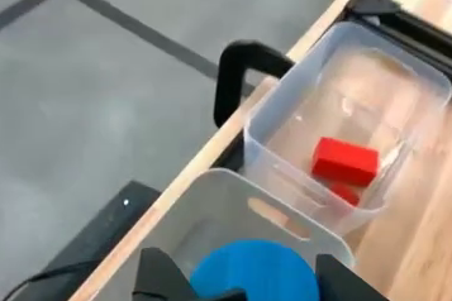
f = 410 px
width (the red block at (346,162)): 3.9 cm
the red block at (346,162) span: 6.2 cm
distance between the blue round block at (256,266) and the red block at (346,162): 32.4 cm
